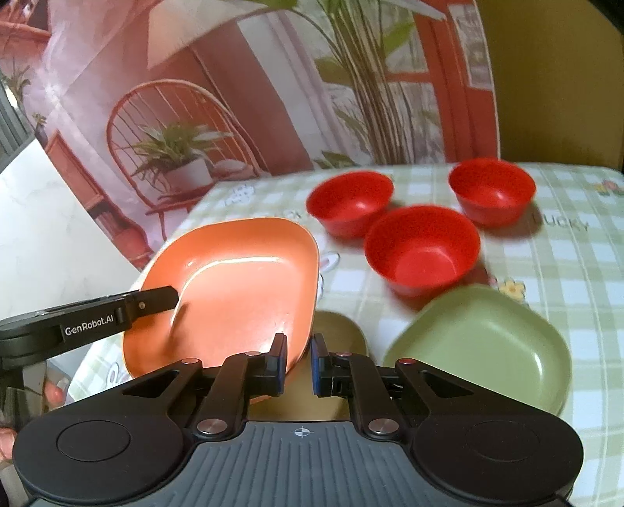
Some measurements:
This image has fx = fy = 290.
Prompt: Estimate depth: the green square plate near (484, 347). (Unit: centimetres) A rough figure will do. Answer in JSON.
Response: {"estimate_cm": 21}

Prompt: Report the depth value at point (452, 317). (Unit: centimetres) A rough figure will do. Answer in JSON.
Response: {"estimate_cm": 24}

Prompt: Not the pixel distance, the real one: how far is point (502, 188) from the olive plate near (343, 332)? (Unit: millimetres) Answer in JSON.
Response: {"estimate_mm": 296}

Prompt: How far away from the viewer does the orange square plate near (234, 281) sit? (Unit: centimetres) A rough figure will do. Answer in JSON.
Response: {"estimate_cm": 21}

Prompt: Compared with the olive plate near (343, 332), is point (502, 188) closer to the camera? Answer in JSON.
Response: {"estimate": false}

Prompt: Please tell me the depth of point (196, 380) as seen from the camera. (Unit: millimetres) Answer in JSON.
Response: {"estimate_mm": 79}

